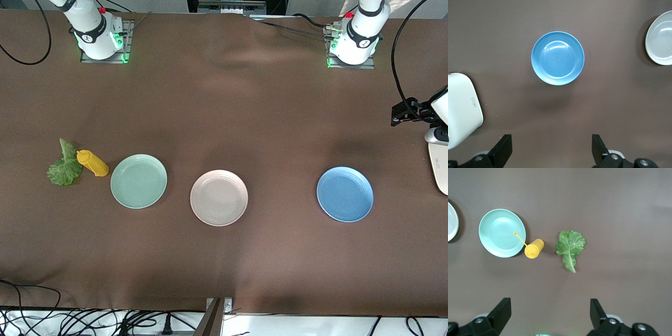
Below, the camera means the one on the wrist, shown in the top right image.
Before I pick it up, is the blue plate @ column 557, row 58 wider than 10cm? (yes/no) yes
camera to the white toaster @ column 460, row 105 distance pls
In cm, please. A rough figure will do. The camera is 44cm from the white toaster @ column 460, row 105.
